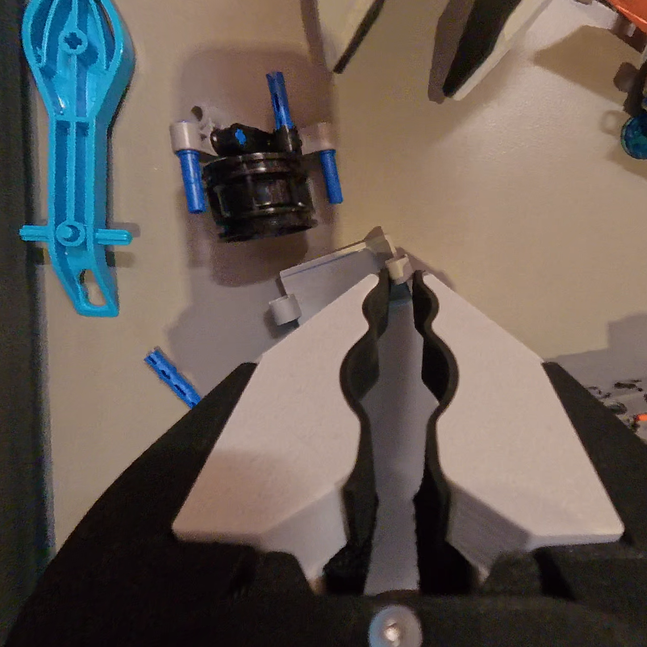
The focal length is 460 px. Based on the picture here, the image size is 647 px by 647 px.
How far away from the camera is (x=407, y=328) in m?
0.163

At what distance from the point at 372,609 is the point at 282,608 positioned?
1.0 centimetres

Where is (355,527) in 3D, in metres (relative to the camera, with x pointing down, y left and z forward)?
(0.034, -0.007, 0.077)

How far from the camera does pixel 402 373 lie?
165 mm

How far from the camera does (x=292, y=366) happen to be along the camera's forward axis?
95 millimetres

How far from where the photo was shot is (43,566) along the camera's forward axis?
6.78 inches

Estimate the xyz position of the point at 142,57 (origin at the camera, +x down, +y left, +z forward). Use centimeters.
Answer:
(-8.2, 5.3, 15.3)

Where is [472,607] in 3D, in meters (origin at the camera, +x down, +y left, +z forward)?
(0.032, -0.018, 0.050)

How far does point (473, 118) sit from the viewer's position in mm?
152

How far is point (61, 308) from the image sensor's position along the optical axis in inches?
6.46

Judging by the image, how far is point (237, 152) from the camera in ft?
0.435

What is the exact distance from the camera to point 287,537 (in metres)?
0.066

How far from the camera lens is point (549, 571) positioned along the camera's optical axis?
56 mm
